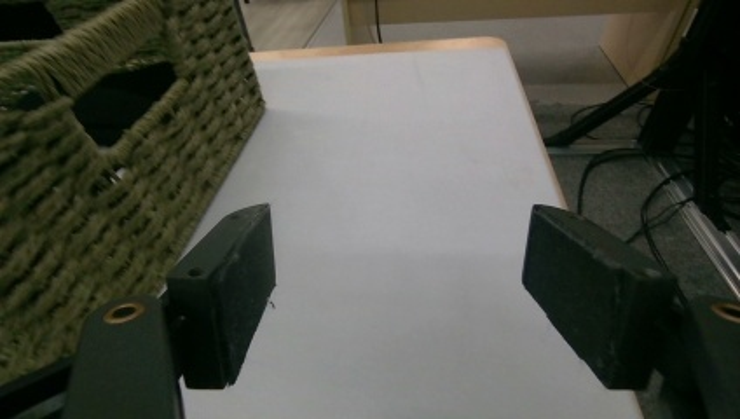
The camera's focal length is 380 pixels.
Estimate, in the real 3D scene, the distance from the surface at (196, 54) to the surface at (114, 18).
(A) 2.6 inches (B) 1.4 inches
(A)
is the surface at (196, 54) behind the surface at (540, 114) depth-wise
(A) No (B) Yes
(A)
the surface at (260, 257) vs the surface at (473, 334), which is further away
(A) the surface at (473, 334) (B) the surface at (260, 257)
(A)
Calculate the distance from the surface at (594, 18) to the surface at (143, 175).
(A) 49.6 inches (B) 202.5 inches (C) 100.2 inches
(C)
